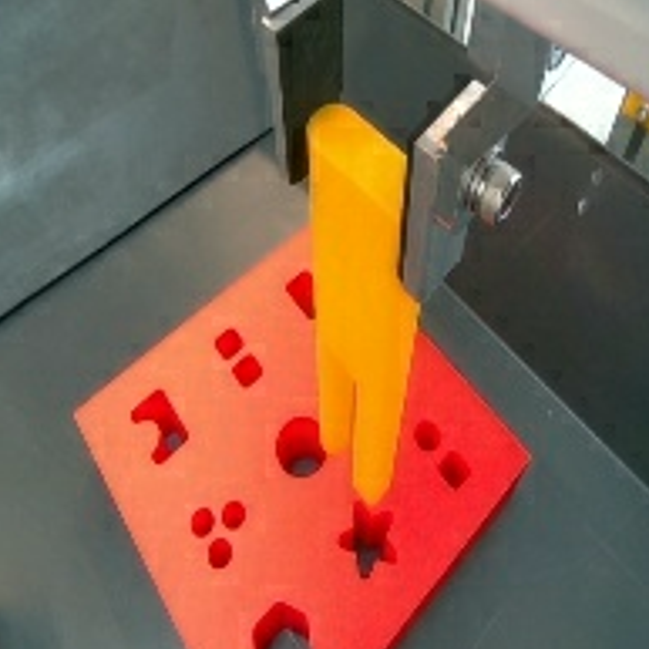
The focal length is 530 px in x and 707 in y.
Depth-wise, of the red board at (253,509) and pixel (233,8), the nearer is the red board at (253,509).
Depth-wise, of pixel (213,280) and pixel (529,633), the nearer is pixel (529,633).
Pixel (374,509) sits 0.350 m from the camera.
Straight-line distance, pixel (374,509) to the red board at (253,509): 0.080 m.
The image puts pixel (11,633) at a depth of 0.364 m.
